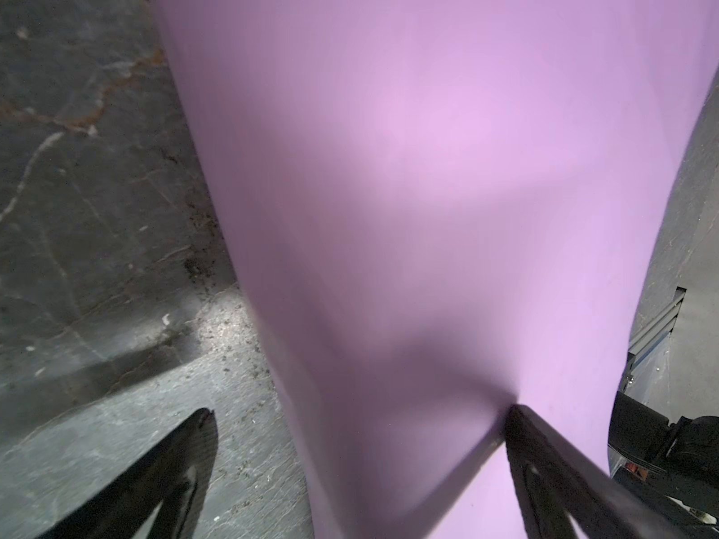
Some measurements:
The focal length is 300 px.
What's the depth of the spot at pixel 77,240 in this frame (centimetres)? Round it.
9 centimetres.
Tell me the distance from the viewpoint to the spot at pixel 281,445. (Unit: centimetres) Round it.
15 centimetres.
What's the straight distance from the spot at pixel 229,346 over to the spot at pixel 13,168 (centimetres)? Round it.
8 centimetres.
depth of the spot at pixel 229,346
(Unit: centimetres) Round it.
12 centimetres.
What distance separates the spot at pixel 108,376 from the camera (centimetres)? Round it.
10 centimetres.
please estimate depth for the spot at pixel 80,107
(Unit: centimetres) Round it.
8 centimetres.
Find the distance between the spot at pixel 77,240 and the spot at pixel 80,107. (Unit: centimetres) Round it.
3 centimetres.
